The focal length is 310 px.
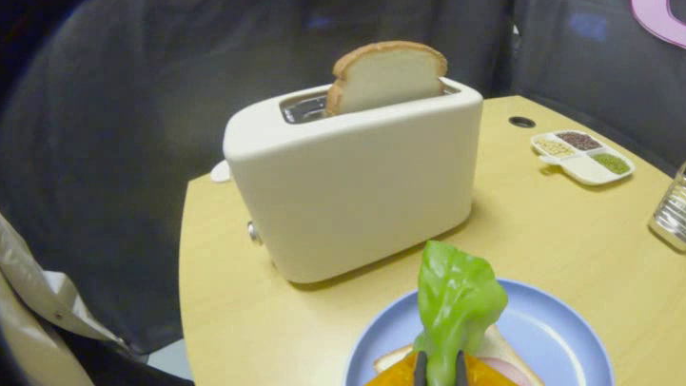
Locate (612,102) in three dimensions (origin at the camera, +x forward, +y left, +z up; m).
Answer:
(0.505, -0.591, 0.287)

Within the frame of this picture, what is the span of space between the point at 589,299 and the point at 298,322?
0.286m

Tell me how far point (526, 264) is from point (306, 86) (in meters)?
0.631

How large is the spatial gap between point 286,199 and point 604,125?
75.9cm

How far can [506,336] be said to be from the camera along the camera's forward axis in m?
0.196

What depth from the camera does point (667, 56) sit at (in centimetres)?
31.7

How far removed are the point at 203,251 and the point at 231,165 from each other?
226 mm

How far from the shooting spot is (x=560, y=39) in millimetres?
565

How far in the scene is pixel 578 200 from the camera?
328 millimetres

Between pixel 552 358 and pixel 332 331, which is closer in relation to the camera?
pixel 552 358

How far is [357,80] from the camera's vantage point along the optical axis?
20.5cm

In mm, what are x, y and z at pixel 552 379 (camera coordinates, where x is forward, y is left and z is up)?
(154, -147, -162)

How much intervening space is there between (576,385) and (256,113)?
0.361 m

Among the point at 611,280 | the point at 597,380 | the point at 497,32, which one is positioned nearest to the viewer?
the point at 597,380

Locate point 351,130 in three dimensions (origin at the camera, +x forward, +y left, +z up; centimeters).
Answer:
(20.1, -0.4, 4.6)

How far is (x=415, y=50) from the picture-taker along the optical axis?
0.200 metres

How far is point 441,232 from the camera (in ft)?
1.002

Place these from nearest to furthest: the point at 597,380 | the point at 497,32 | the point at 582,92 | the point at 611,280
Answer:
the point at 597,380 < the point at 611,280 < the point at 582,92 < the point at 497,32

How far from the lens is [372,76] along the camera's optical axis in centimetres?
20.5

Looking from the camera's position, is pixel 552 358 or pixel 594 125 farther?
pixel 594 125

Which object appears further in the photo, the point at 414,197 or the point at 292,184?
the point at 414,197

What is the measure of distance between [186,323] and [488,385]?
1.046 ft

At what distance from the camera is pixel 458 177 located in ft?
0.871
